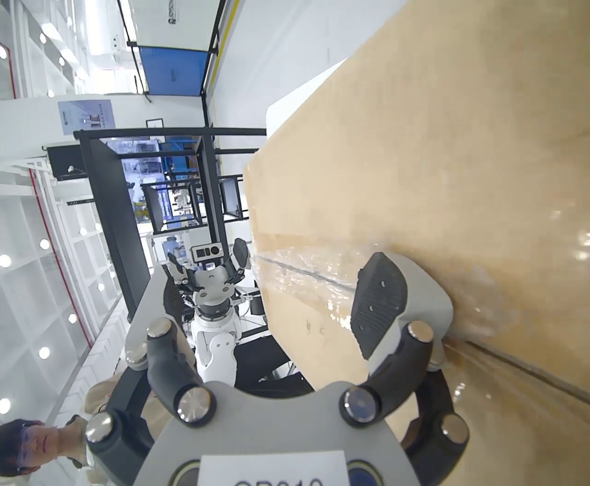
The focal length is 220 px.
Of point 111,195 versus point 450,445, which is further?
point 111,195

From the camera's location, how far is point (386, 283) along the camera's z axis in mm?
86

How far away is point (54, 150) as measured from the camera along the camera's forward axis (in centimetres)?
259.9

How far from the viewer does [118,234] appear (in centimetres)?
67.2

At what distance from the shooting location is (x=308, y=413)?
0.055 meters

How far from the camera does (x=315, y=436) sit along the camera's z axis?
0.051 m

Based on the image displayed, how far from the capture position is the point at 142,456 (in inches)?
2.04

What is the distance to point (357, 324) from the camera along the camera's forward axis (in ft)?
0.303

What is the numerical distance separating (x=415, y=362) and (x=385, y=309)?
0.020m

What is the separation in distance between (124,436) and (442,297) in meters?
0.104

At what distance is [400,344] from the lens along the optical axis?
2.62 inches

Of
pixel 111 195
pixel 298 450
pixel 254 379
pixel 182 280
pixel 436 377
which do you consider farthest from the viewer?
pixel 254 379

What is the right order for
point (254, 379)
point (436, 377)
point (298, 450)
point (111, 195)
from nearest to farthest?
point (298, 450) → point (436, 377) → point (111, 195) → point (254, 379)

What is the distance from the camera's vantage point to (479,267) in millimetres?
79

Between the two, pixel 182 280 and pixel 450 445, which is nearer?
pixel 450 445

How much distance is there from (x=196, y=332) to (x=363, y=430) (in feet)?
1.504

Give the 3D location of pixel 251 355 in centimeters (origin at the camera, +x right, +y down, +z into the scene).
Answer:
(-18.0, 50.8, 97.4)

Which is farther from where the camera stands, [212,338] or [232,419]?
[212,338]

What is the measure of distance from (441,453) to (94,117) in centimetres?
399.8

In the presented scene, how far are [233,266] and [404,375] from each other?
1.170 ft

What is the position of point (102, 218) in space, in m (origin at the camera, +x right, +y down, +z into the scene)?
(-0.549, -0.064, 0.615)

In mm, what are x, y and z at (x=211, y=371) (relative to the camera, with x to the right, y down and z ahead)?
(-163, 262, 440)

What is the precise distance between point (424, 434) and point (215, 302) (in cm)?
37.9
